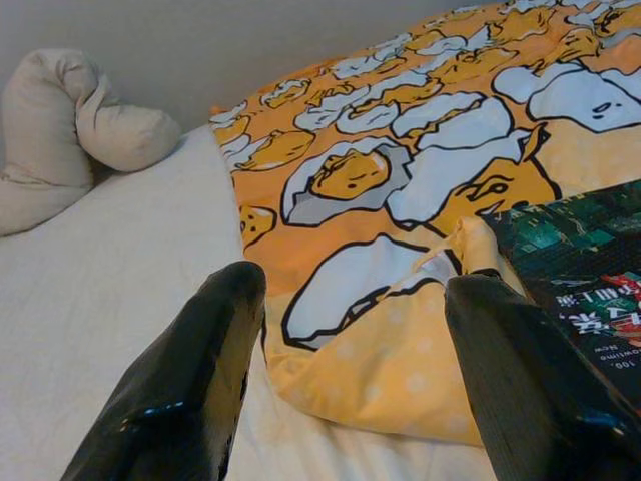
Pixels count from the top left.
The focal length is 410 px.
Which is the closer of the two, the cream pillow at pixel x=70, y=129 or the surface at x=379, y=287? The surface at x=379, y=287.
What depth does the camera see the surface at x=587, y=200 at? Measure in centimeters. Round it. 31 cm.
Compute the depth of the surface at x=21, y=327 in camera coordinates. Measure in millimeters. 524 mm.
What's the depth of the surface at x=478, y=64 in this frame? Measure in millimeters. 669 mm.
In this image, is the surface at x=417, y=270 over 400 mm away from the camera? No.
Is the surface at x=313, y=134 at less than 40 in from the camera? Yes.
